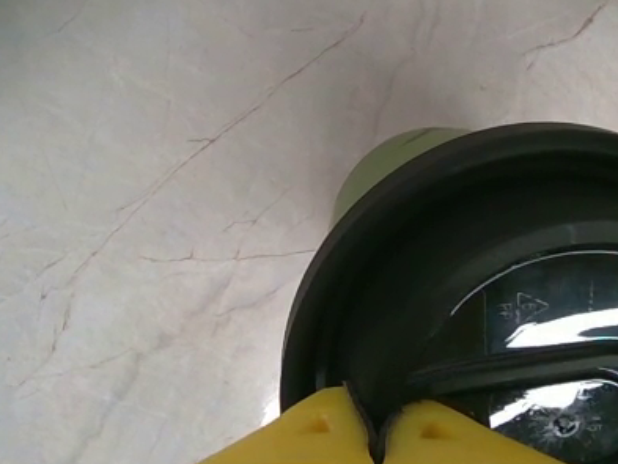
Which is farther out, pixel x=576, y=349 or pixel x=381, y=85? Answer: Pixel x=381, y=85
At what distance from the camera does pixel x=310, y=299 appear? Roughly is fine. Answer: 4in
What's the range from the camera to pixel x=392, y=65? Roughly is fine. Answer: 8in
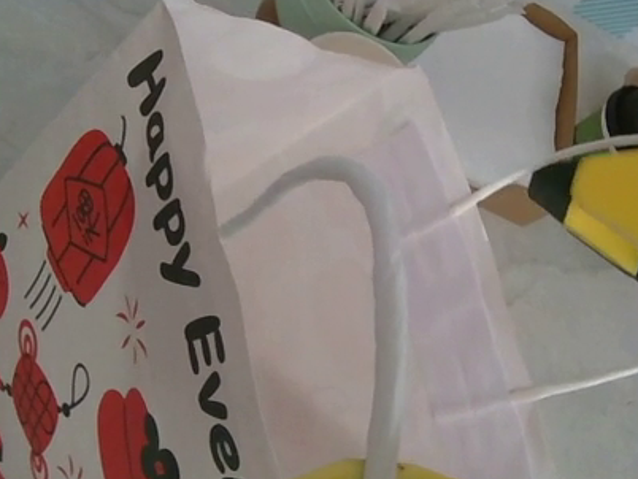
Which is farther out, pixel x=246, y=48 or pixel x=499, y=195? Answer: Pixel x=499, y=195
At what distance from the camera does pixel x=57, y=167 appear? Roughly is fine. Answer: 9in
What's the range from the camera to pixel x=330, y=129? Roughly is fine. Answer: 8in
